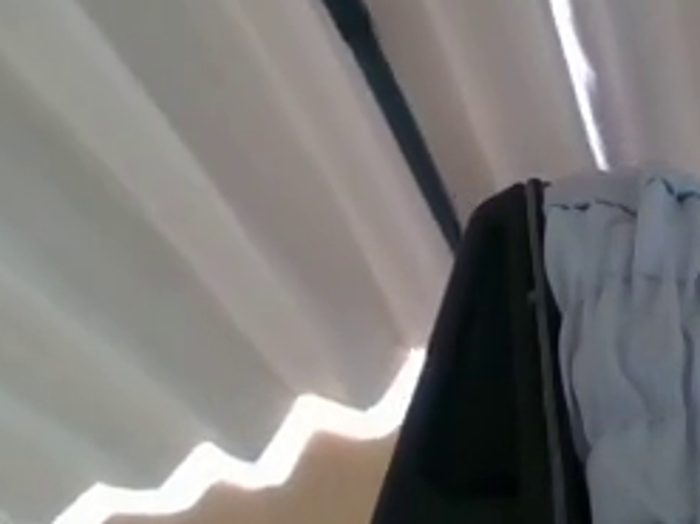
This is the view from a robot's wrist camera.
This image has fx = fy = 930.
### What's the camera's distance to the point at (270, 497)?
about 1.51 m

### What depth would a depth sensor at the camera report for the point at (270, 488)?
about 1.52 m

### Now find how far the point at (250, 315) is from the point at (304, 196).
about 0.24 m

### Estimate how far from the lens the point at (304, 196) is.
about 1.09 m

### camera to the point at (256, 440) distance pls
about 1.50 m

